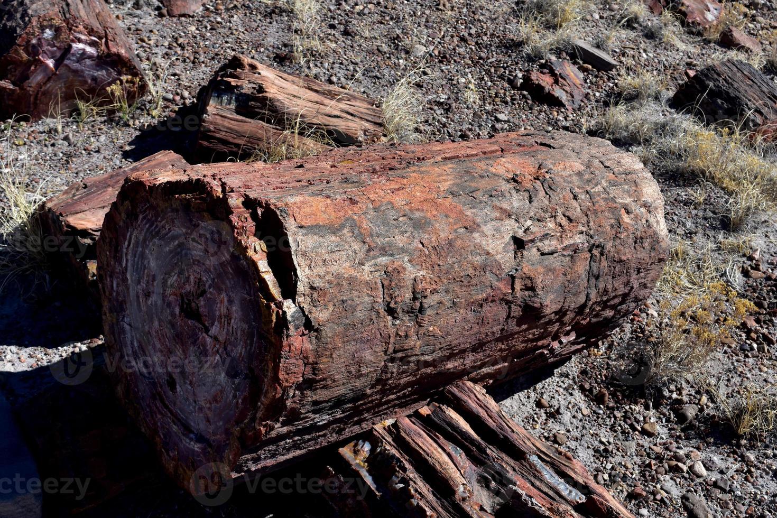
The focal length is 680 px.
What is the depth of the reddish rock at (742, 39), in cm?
649.2
